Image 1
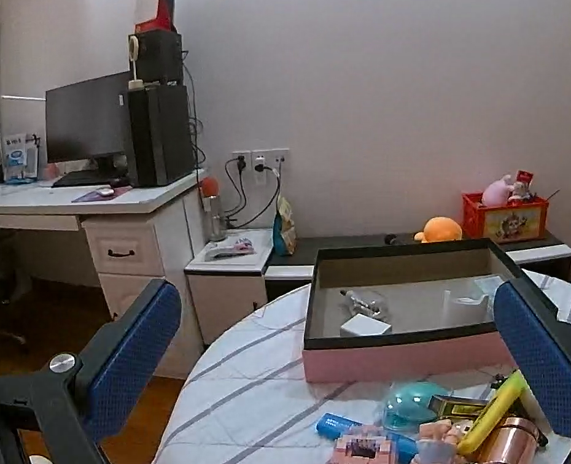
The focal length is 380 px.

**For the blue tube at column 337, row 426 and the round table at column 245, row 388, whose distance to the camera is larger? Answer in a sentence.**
Comparing the round table at column 245, row 388 and the blue tube at column 337, row 426, the more distant object is the round table.

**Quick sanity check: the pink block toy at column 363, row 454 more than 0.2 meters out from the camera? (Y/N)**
Y.

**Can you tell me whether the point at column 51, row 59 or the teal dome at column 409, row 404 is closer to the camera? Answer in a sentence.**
Looking at the point at column 51, row 59 and the teal dome at column 409, row 404, what sits nearer the lens is the teal dome at column 409, row 404.

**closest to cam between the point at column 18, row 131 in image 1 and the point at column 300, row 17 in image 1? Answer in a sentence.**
Comparing how far the point at column 18, row 131 in image 1 and the point at column 300, row 17 in image 1 are from the camera, the nearer is the point at column 300, row 17 in image 1.

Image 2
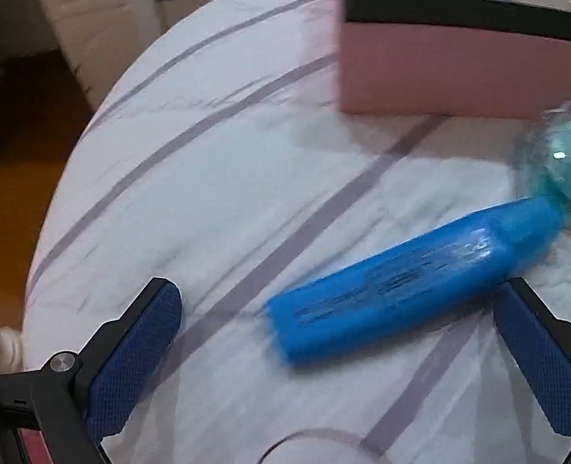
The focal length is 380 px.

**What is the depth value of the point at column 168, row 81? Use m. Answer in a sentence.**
The point at column 168, row 81 lies at roughly 0.180 meters from the camera.

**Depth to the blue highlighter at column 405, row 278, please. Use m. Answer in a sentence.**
Seen from the camera, the blue highlighter at column 405, row 278 lies at a depth of 0.102 meters.

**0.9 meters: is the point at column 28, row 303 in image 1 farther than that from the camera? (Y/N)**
Y.

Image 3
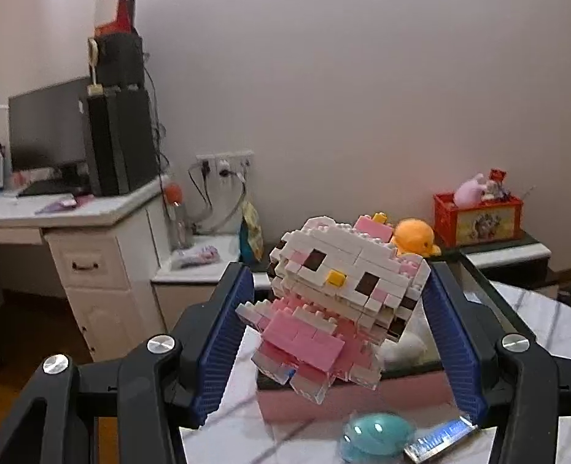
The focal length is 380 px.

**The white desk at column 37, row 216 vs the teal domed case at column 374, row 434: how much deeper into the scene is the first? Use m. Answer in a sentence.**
The additional distance from the camera to the white desk at column 37, row 216, beyond the teal domed case at column 374, row 434, is 0.801 meters.

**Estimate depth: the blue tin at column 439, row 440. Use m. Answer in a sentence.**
The camera sees the blue tin at column 439, row 440 at a depth of 0.274 meters.

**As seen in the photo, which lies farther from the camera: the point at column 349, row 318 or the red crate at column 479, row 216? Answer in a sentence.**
In terms of distance to the camera, between the point at column 349, row 318 and the red crate at column 479, row 216 the larger belongs to the red crate at column 479, row 216.

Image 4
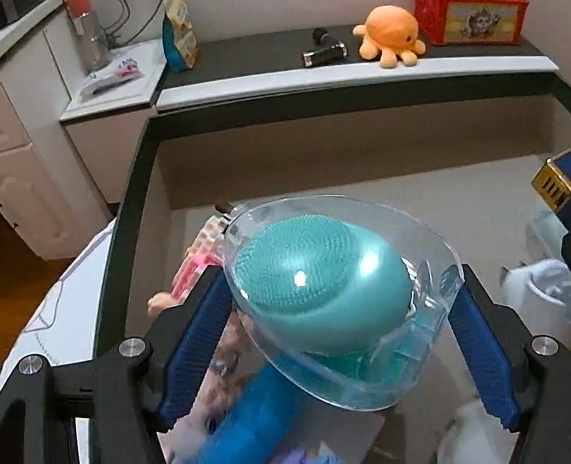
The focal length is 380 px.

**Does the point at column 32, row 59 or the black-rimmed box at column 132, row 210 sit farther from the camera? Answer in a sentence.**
Ranking the point at column 32, row 59 and the black-rimmed box at column 132, row 210 by depth, the farther comes out as the point at column 32, row 59.

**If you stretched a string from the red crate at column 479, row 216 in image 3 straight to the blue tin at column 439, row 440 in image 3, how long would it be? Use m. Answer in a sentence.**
In the real scene, the red crate at column 479, row 216 in image 3 and the blue tin at column 439, row 440 in image 3 are separated by 1.196 meters, point to point.

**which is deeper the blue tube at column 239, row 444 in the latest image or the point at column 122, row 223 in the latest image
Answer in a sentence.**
Between the blue tube at column 239, row 444 in the latest image and the point at column 122, row 223 in the latest image, the one lying at greater depth is the point at column 122, row 223 in the latest image.

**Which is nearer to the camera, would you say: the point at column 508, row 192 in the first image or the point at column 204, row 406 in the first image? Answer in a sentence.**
Of the point at column 204, row 406 in the first image and the point at column 508, row 192 in the first image, the one nearer the lens is the point at column 204, row 406 in the first image.

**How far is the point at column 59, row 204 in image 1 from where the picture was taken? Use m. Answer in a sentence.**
The point at column 59, row 204 in image 1 is at a depth of 1.191 meters.

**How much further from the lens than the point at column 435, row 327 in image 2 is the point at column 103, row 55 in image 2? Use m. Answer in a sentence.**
The distance from the camera to the point at column 103, row 55 in image 2 exceeds that to the point at column 435, row 327 in image 2 by 0.830 meters.

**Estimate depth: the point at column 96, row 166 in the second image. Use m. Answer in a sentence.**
The estimated depth of the point at column 96, row 166 in the second image from the camera is 0.154 meters.

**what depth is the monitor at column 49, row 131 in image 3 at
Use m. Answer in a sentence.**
The distance between the lens and the monitor at column 49, row 131 in image 3 is 1.368 meters.

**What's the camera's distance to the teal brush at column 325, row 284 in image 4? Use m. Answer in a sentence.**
Relative to the camera, the teal brush at column 325, row 284 in image 4 sits at a depth of 0.091 meters.

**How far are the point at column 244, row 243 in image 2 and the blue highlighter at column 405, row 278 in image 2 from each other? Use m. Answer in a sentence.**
The 3D distance between the point at column 244, row 243 in image 2 and the blue highlighter at column 405, row 278 in image 2 comes to 0.054 meters.

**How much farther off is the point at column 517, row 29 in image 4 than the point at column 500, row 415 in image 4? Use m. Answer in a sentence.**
With the point at column 500, row 415 in image 4 set to zero depth, the point at column 517, row 29 in image 4 sits at 0.816 meters.

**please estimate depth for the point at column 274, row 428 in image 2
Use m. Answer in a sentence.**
The distance between the lens and the point at column 274, row 428 in image 2 is 0.095 meters.

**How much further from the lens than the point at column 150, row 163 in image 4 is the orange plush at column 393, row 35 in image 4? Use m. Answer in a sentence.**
Taking the point at column 150, row 163 in image 4 as the reference, the orange plush at column 393, row 35 in image 4 is farther away by 0.637 meters.

